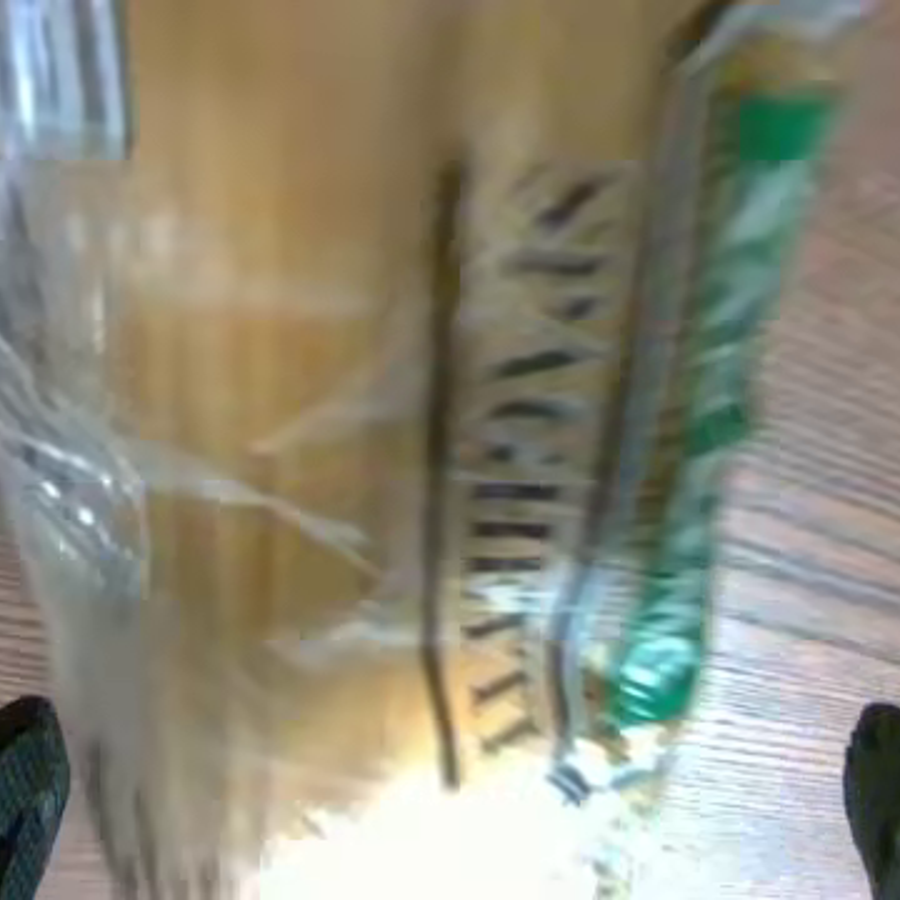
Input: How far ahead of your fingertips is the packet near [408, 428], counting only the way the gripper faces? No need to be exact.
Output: 3 cm
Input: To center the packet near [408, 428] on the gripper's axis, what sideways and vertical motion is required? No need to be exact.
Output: left: 1 cm, up: 3 cm
